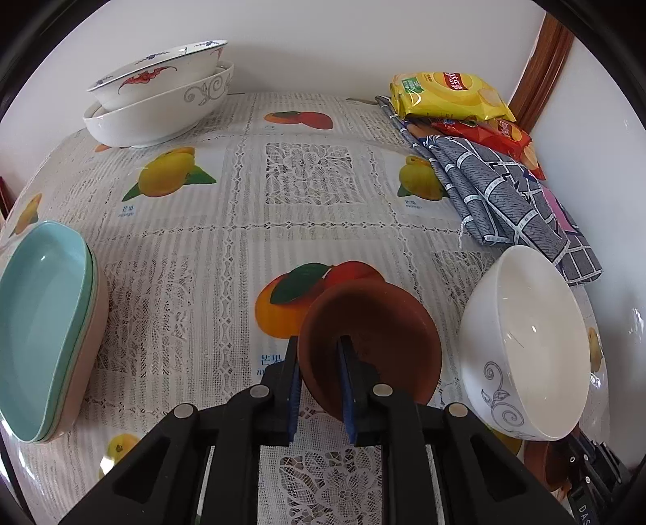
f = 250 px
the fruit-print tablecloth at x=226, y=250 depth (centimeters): 15.4
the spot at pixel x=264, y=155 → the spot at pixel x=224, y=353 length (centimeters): 17.5
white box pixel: Not in this picture
